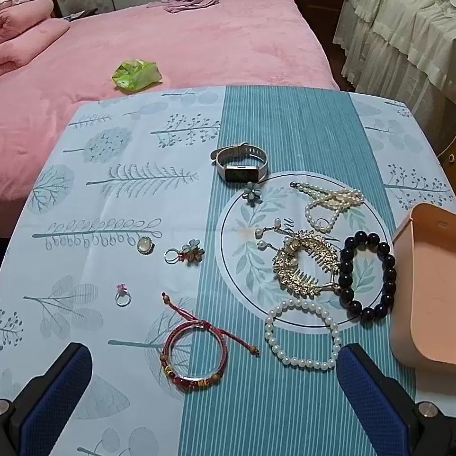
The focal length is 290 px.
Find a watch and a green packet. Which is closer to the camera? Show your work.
Watch: at (242, 174), depth ≈ 33.6 cm
Green packet: at (135, 74), depth ≈ 65.9 cm
Comparison: 33.6 < 65.9
Closer: watch
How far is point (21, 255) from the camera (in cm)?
33.6
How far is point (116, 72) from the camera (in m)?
0.697
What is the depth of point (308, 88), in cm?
44.0
